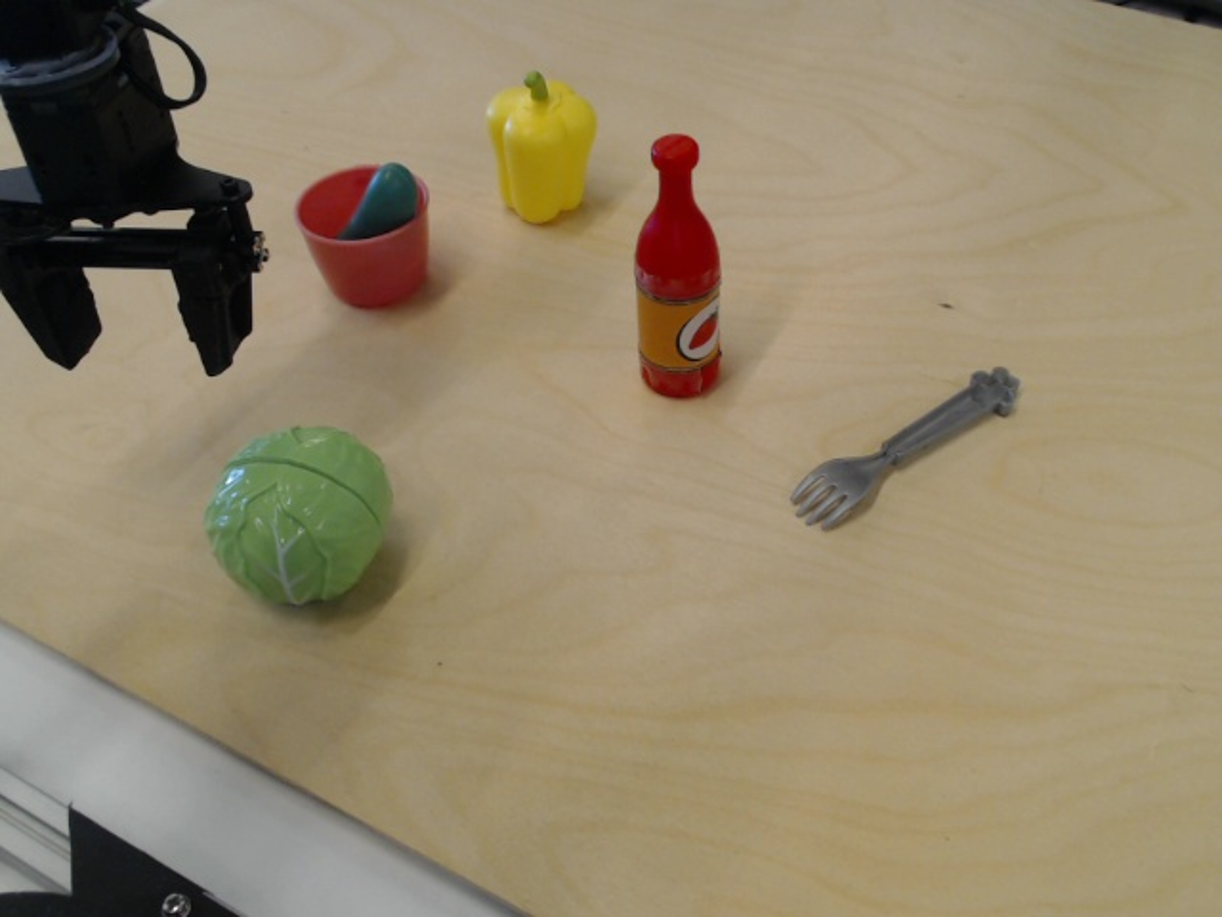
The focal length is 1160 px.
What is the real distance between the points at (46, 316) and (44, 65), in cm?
9.3
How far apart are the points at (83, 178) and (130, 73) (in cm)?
3.7
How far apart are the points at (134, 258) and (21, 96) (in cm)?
6.1
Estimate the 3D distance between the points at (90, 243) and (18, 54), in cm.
6.8
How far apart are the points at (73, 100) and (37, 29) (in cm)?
2.1
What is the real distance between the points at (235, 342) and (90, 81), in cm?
10.3
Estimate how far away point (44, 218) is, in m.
0.394
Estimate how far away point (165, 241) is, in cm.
38.1
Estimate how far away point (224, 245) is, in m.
0.378
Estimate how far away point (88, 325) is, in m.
0.420
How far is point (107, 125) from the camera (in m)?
0.352
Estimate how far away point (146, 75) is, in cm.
37.2
